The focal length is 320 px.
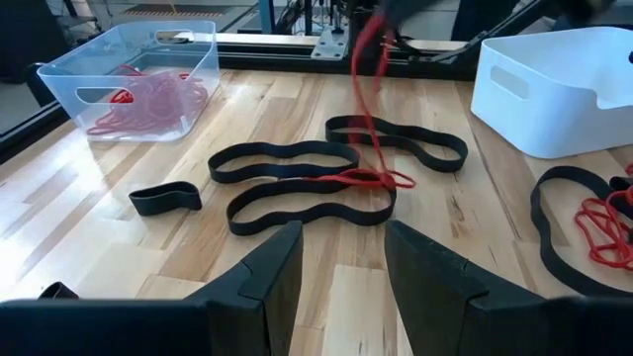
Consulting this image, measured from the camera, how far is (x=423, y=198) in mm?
286

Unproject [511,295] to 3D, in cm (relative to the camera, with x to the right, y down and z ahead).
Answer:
(3.6, 2.1, 5.9)

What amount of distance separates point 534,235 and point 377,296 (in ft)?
0.460

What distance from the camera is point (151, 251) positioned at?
0.805 feet

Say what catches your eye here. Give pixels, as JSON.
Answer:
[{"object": "red rubber band", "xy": [368, 110]}]

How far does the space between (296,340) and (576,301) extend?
0.597ft

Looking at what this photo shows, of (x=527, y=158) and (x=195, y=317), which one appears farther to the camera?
(x=527, y=158)

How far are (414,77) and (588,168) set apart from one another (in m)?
0.254

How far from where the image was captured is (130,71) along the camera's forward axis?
0.477 meters

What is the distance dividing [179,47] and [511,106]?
46.8cm

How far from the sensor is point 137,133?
0.357 metres

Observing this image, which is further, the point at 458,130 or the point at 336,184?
the point at 458,130

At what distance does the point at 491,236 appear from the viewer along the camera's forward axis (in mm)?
251

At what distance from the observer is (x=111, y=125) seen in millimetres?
348

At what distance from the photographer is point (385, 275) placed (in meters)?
0.227

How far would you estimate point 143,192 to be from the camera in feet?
0.888

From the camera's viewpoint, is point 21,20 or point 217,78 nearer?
point 217,78

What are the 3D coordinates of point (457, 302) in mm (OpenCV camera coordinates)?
(27, 24, 62)
